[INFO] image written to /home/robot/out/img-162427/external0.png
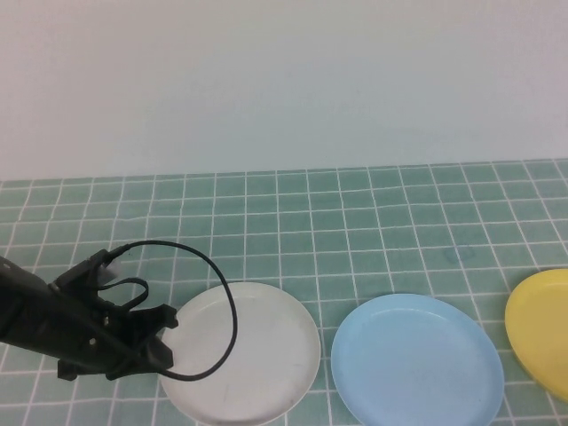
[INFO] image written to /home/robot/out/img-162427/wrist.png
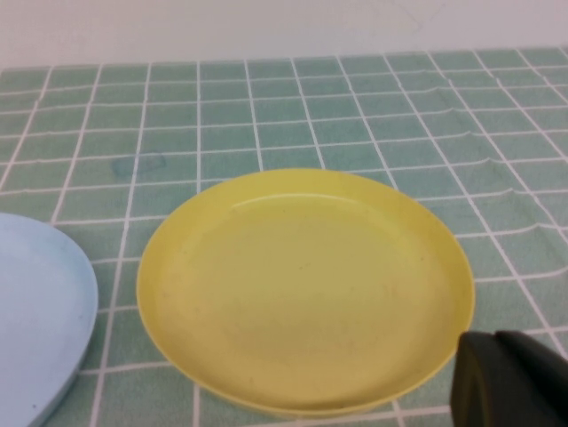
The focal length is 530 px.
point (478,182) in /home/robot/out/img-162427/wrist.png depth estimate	40cm
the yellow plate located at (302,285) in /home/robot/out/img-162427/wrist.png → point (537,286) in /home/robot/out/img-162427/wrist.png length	14cm
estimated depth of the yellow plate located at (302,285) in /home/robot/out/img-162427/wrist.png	32cm
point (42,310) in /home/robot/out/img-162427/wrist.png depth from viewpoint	31cm
